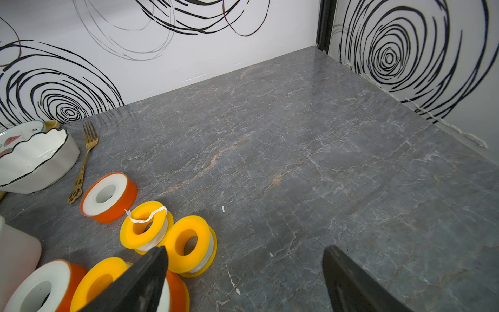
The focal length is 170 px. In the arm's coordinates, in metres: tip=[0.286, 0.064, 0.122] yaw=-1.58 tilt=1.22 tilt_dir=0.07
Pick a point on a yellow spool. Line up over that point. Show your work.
Yellow spool: at (191, 264)
Going straight down, the gripper lands at: (270, 289)
Gap right in the picture ≈ -0.077 m
Gap up in the picture ≈ 0.017 m
Picture right, in the arm's axes = (cos(yaw), sin(yaw)) = (cos(-1.58), sin(-1.58)) = (-0.009, -1.000)
Picture up, in the arm's axes = (-sin(yaw), cos(yaw)) = (1.000, -0.009)
Move = gap right × picture right + gap up × picture up = -0.077 × (-0.009, -1.000) + 0.017 × (1.000, -0.009) = (0.018, 0.077) m
New position = tip + move = (0.286, 0.064) + (0.018, 0.077) = (0.304, 0.141) m
Distance to move = √(0.018² + 0.077²) = 0.079 m
Lined up already (within 0.02 m)? 0.079 ≥ 0.02, so no
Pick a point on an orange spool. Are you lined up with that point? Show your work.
Orange spool: at (110, 196)
Going straight down, the gripper lands at: (270, 289)
Gap right in the picture ≈ -0.247 m
Gap up in the picture ≈ 0.117 m
Picture right, in the arm's axes = (cos(yaw), sin(yaw)) = (cos(-1.58), sin(-1.58)) = (-0.009, -1.000)
Picture up, in the arm's axes = (-sin(yaw), cos(yaw)) = (1.000, -0.009)
Move = gap right × picture right + gap up × picture up = -0.247 × (-0.009, -1.000) + 0.117 × (1.000, -0.009) = (0.119, 0.246) m
New position = tip + move = (0.286, 0.064) + (0.119, 0.246) = (0.405, 0.310) m
Distance to move = √(0.119² + 0.246²) = 0.273 m
Lined up (within 0.02 m)? 0.273 ≥ 0.02, so no
